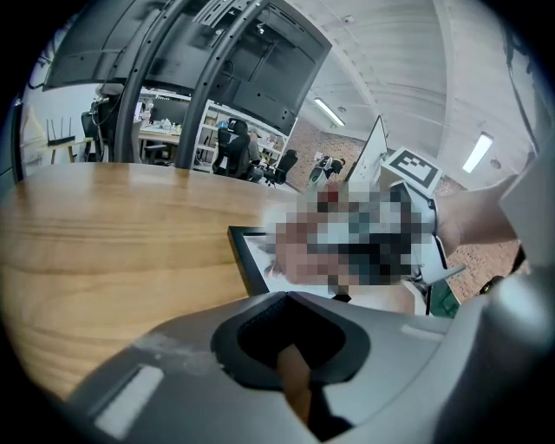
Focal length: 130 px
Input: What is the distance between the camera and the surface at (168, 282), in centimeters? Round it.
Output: 9
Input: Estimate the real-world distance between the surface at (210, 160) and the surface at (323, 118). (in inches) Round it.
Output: 133
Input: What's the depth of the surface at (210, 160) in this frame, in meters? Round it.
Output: 3.04
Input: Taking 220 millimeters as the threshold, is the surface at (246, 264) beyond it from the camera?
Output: no
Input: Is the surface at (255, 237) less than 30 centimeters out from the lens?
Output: yes
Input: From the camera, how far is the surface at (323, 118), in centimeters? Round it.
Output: 310
